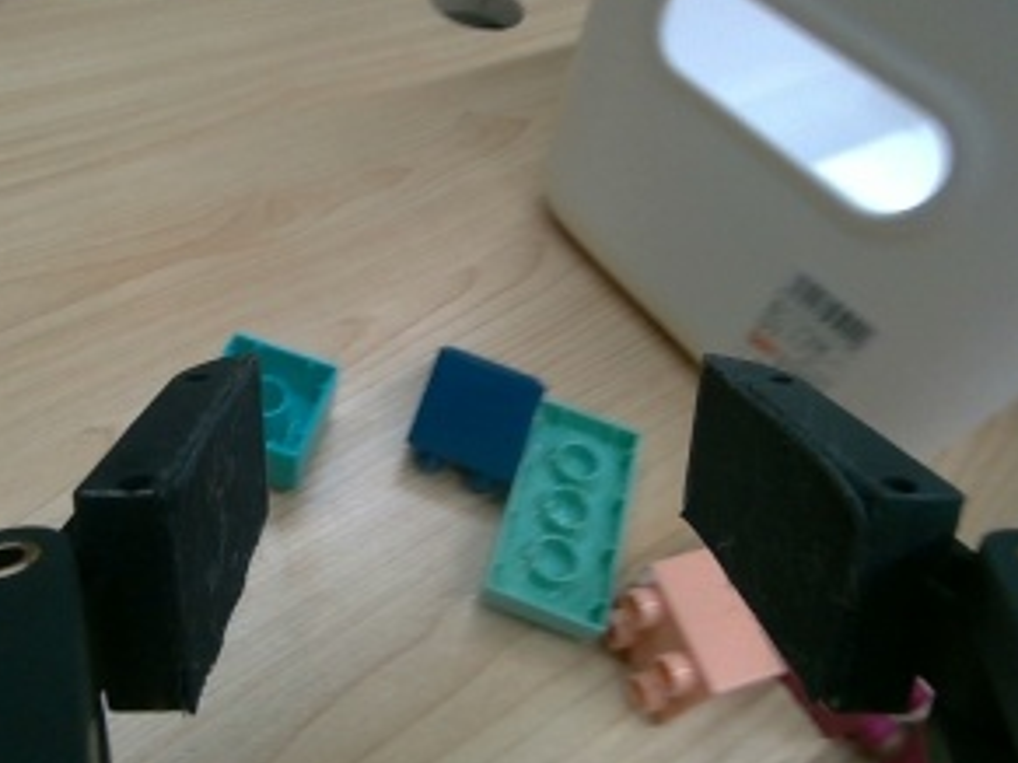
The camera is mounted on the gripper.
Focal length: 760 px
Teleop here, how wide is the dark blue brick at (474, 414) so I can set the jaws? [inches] About 1.2 in, judging by the image.
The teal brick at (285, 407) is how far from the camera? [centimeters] About 20.4 cm from the camera.
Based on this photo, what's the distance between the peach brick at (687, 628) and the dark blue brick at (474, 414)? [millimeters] roughly 75 mm
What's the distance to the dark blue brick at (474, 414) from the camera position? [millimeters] 210 mm, roughly.
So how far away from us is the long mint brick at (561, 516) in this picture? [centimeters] 21.2 cm from the camera.
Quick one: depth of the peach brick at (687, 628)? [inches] It's 6.8 in away.
